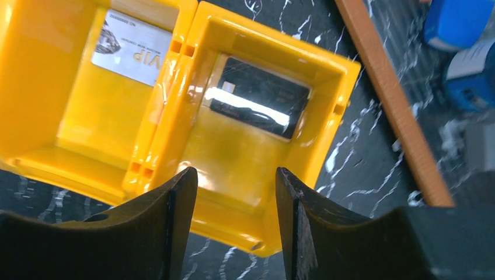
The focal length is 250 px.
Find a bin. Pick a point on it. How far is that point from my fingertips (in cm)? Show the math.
Where the fingertips would meet: pixel (234, 172), depth ~ 14.9 cm
Bin: pixel (236, 140), depth ~ 25.2 cm
Forward = object depth - fingertip depth = 25.2 - 14.9 = 10.3 cm
Right of the fingertips ~ -0.4 cm
Down from the fingertips ~ -2.0 cm
Distance = sqrt(forward**2 + right**2 + down**2) = sqrt(10.3**2 + (-0.4)**2 + (-2.0)**2) = 10.5 cm
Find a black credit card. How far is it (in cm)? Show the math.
Pixel: (258, 98)
Edge pixels: (219, 82), (300, 114)
Size in the image = sqrt((300 - 219)**2 + (114 - 82)**2) = 87 px
True size ~ 8.5 cm
Distance from the camera = focal length * true size / size in the image = 250 * 8.5 / 87 = 24.4 cm
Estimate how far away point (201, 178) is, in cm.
25.5
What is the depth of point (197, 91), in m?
0.214
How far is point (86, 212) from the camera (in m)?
0.257
